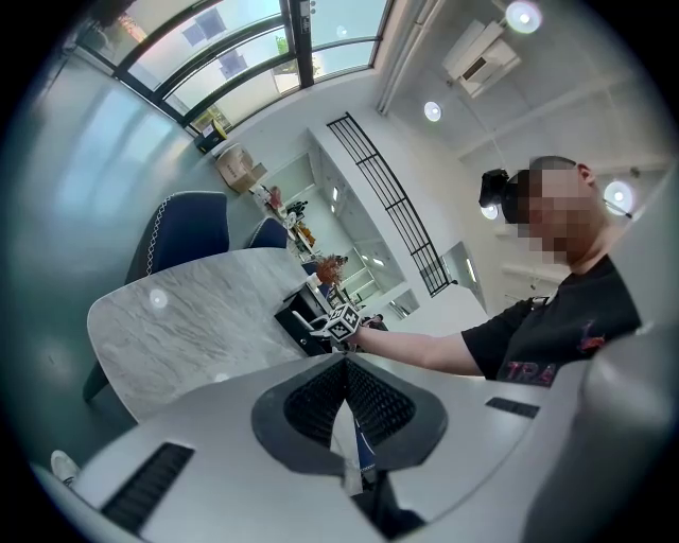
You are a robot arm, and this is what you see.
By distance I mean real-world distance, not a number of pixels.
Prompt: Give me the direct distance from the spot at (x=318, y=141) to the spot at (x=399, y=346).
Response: 4.83 metres

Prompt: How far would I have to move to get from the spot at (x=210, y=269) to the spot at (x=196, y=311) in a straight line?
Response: 0.12 metres

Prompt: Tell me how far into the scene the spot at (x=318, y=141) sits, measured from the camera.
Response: 3.49 metres

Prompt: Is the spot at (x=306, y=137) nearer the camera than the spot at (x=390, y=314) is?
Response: Yes

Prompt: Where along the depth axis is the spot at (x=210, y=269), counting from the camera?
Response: 0.31 metres

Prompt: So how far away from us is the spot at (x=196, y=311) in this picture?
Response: 0.22 metres

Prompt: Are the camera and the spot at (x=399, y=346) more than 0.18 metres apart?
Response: Yes

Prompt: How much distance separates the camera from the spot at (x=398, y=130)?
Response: 3.42 metres

